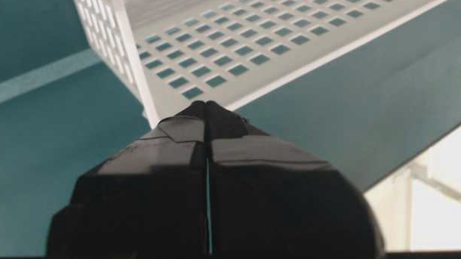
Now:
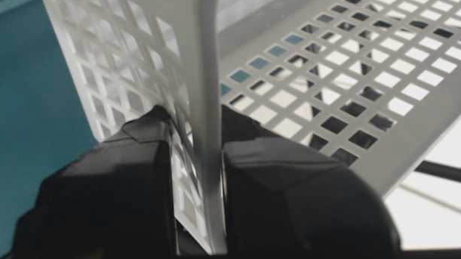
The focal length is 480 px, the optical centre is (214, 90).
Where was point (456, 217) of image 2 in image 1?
out of view
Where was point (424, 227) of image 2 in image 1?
out of view
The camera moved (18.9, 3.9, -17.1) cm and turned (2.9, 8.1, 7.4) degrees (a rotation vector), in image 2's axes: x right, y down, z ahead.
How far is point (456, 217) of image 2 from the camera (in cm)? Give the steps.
In image 1: out of view, so can't triangulate
Depth ≈ 134.6 cm
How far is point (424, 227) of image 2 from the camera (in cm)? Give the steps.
In image 1: out of view, so can't triangulate
Depth ≈ 139.5 cm
